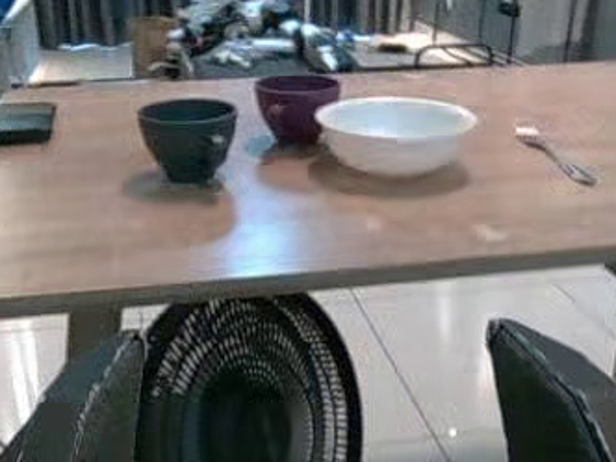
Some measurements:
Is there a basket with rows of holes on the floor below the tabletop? Yes, a black basket with rows of holes is below the tabletop.
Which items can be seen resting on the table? A dark green cup, a purple cup, a white bowl, a fork and a flat dark object are on the table.
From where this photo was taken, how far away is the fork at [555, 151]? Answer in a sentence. Its depth is about 84.3 cm.
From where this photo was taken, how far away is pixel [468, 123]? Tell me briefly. About 79.4 cm.
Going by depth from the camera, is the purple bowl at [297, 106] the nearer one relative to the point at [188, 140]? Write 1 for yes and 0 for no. 0
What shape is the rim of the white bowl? The rim of the white bowl is round.
